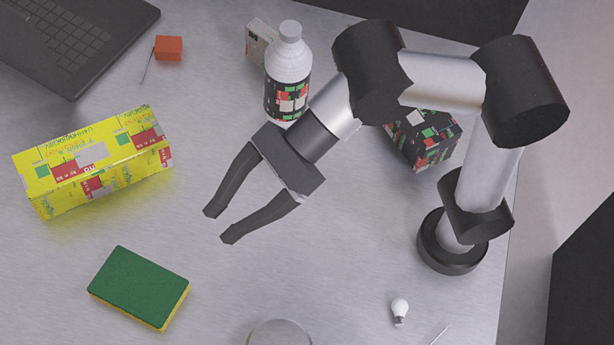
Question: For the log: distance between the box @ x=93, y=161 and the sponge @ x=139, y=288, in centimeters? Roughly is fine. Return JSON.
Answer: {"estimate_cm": 18}

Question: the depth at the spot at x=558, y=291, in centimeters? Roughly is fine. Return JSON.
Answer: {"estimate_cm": 160}

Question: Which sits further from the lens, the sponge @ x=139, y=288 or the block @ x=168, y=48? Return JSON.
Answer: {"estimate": "block"}

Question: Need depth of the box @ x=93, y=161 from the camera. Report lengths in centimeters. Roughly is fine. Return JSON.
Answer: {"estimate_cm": 93}

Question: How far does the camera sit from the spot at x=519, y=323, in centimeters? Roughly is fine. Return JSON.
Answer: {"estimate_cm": 162}

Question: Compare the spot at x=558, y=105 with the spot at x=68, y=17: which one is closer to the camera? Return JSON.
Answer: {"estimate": "spot at x=558, y=105"}

